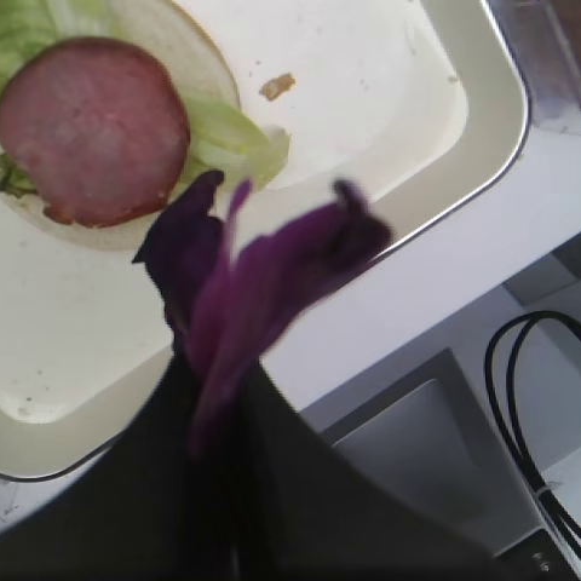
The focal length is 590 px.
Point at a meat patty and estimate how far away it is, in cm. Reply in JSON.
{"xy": [91, 118], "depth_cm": 18.2}
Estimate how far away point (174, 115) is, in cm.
18.7
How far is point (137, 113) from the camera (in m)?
0.183
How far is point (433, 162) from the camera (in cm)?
24.1
